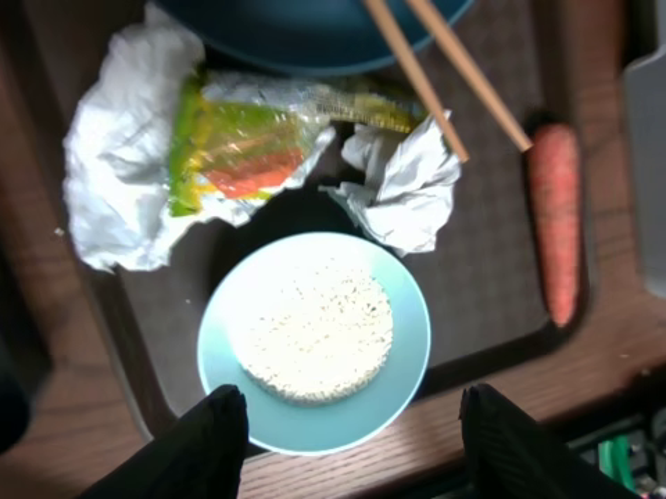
**Question:** What's nearer the camera in this picture, point column 335, row 312 or point column 317, row 101?
(1) point column 317, row 101 (2) point column 335, row 312
**Answer:** (1) point column 317, row 101

**Question:** what depth is point column 43, row 392 at
(1) 549 millimetres (2) 254 millimetres
**Answer:** (2) 254 millimetres

**Question:** Please determine how far apart point column 114, row 438 and point column 43, row 392 are.
(1) 24 millimetres (2) 47 millimetres (3) 12 millimetres
**Answer:** (2) 47 millimetres

**Question:** Along the viewing direction, how far away is point column 25, row 307?
(1) 64 millimetres (2) 125 millimetres (3) 246 millimetres (4) 483 millimetres
**Answer:** (3) 246 millimetres

**Question:** Quick one: depth of point column 114, row 438?
(1) 176 millimetres (2) 116 millimetres (3) 267 millimetres
**Answer:** (3) 267 millimetres

**Question:** Distance, point column 33, row 438 to point column 335, row 312?
(1) 185 millimetres (2) 91 millimetres
**Answer:** (1) 185 millimetres

**Question:** How far off is point column 33, row 438 from whoever took this picture?
(1) 133 millimetres (2) 259 millimetres
**Answer:** (2) 259 millimetres

